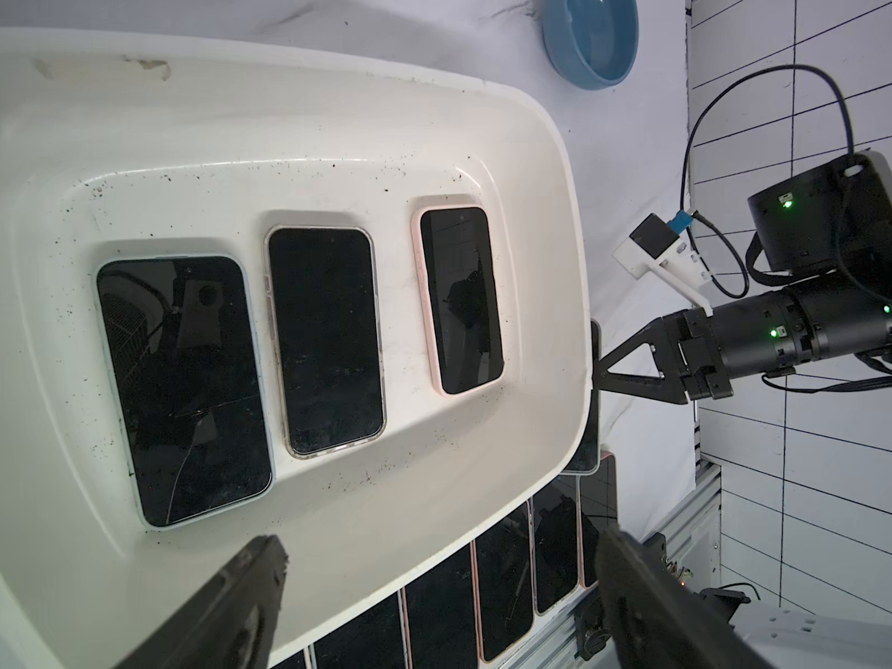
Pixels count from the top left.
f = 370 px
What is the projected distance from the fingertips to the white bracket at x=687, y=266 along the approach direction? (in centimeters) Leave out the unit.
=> 22
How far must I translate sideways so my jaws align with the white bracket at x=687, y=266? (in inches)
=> 8 right
